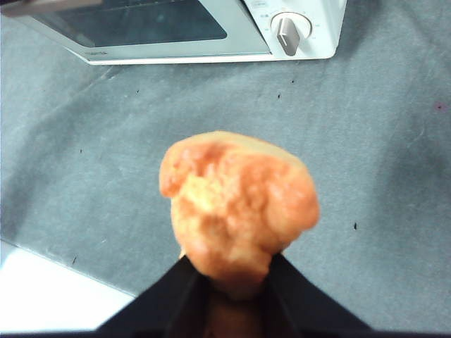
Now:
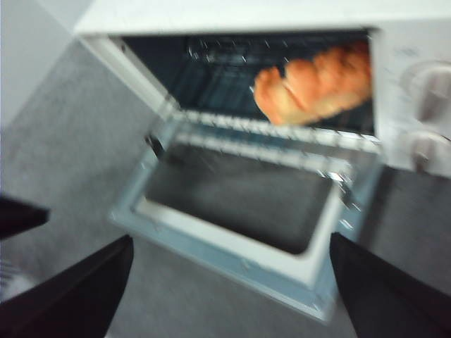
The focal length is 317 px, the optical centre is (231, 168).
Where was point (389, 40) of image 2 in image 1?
out of view
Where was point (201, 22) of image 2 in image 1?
out of view
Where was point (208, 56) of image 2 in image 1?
out of view
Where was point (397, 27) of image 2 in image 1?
out of view
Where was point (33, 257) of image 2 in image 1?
out of view
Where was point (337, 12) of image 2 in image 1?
out of view
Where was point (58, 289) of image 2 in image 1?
on the gripper
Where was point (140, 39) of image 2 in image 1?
out of view
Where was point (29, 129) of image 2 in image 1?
out of view
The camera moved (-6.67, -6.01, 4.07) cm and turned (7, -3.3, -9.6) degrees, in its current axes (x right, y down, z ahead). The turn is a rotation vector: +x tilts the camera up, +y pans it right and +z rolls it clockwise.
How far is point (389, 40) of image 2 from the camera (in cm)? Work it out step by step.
Same point in image 1: out of view, so can't triangulate
Depth by eye ≈ 17.9 cm
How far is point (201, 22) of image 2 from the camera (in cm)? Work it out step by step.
Same point in image 1: out of view, so can't triangulate
Depth by eye ≈ 23.2 cm
